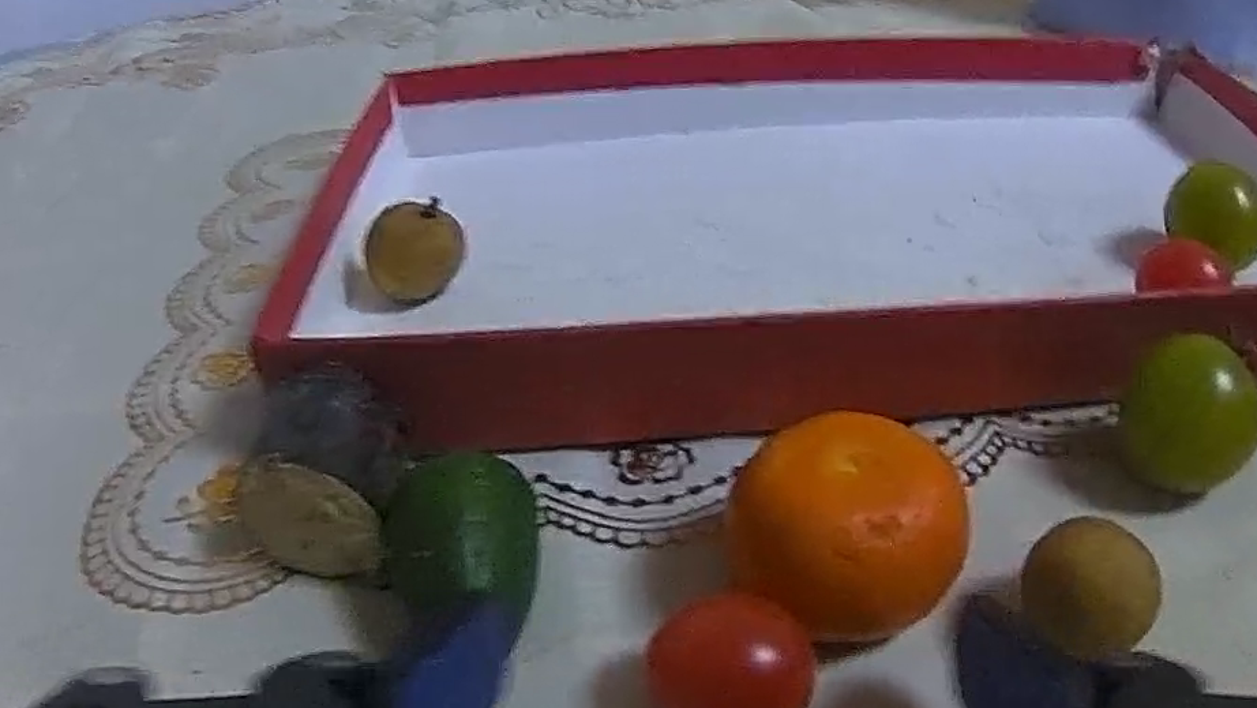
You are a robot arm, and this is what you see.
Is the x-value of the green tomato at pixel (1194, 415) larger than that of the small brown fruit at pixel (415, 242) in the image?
yes
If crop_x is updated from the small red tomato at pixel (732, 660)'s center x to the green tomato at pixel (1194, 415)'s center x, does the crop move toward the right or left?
right
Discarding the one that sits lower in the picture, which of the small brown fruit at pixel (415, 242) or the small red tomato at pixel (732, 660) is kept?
the small brown fruit
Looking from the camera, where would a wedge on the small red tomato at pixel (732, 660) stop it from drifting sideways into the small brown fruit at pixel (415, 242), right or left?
left
